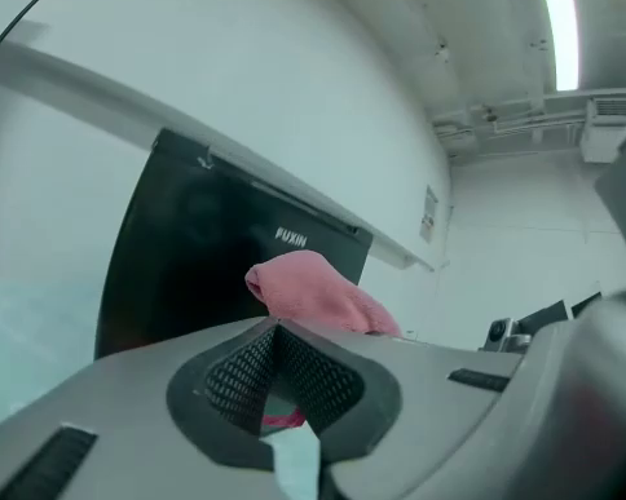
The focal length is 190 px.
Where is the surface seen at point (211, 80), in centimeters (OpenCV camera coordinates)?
(-36.6, -63.7, 50.2)

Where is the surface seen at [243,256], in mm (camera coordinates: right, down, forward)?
(-82, 9, 225)

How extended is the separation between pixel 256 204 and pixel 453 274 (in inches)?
111.17

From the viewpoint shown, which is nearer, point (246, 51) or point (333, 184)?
point (246, 51)

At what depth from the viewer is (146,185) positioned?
14.7 cm

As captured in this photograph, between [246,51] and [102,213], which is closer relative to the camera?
[102,213]

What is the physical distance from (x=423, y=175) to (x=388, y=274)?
1.044m

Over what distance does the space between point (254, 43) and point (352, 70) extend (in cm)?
71.7

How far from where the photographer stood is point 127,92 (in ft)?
1.157

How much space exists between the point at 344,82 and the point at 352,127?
0.303 m

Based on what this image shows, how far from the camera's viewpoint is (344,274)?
0.344 metres

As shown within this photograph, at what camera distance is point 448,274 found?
2.359 meters

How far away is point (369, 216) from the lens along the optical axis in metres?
1.253

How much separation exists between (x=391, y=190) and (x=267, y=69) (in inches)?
45.37

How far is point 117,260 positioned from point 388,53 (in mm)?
2250

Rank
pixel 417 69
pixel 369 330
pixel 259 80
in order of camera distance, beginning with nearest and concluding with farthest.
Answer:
pixel 369 330 < pixel 259 80 < pixel 417 69

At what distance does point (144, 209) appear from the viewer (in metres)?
0.150

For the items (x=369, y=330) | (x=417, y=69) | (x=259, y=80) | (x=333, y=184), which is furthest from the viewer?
(x=417, y=69)

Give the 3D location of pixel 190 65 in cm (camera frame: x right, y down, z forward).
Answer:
(-43.3, -68.1, 43.3)

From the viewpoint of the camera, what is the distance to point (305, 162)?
2.812 ft

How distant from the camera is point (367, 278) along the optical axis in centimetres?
160.2

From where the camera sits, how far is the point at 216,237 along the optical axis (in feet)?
0.661

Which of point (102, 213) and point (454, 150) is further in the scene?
point (454, 150)
